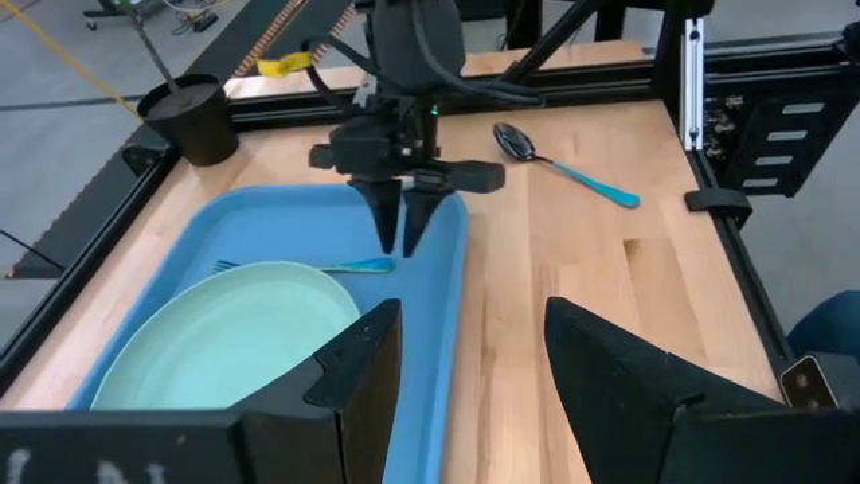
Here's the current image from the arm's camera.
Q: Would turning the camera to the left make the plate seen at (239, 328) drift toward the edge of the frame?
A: no
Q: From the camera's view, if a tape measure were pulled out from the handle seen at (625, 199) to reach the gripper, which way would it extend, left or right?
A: left
